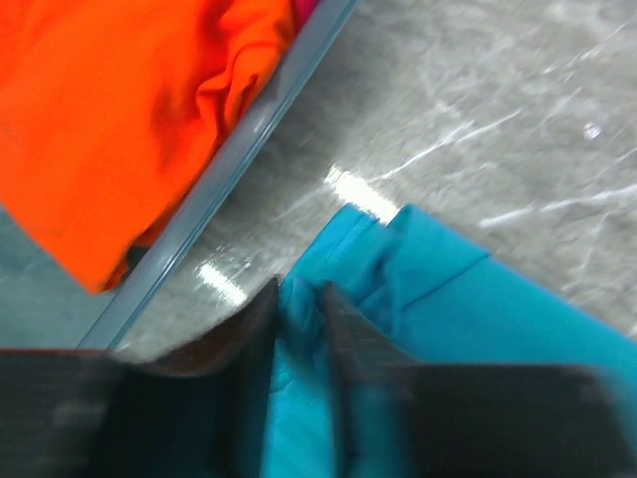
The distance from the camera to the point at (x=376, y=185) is 19.5 cm.
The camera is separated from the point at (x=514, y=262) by 18.5 cm.
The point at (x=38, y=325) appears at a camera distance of 22.3 cm.
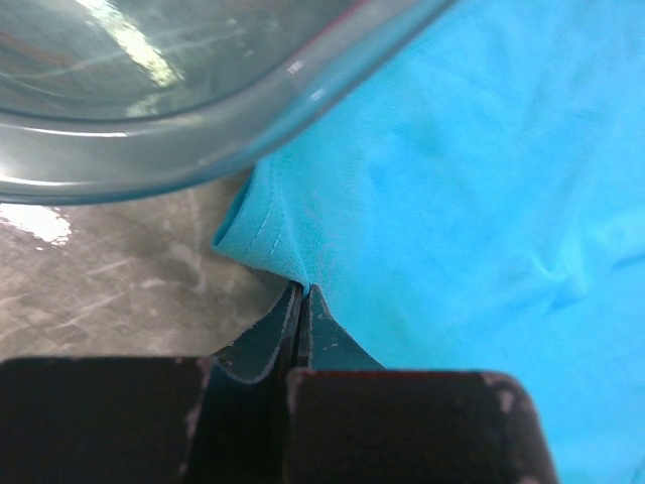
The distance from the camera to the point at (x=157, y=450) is 2.9 cm.
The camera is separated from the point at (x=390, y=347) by 21.3 cm.
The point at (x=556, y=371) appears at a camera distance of 28.8 cm.
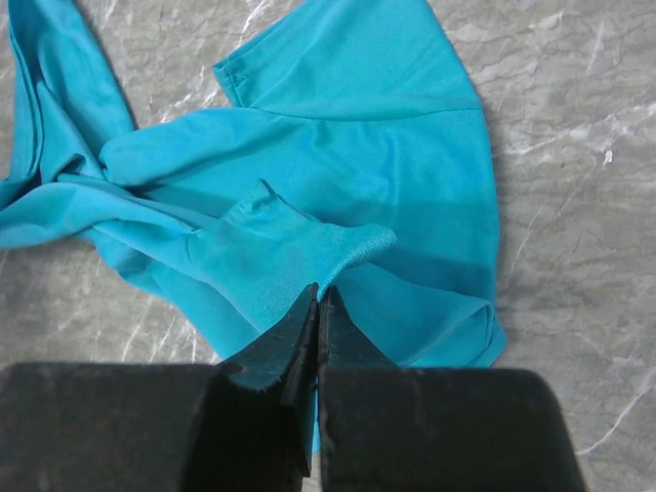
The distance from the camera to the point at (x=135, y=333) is 34.4 cm.
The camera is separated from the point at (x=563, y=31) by 22.0 cm.
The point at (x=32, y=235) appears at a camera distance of 35.9 cm.
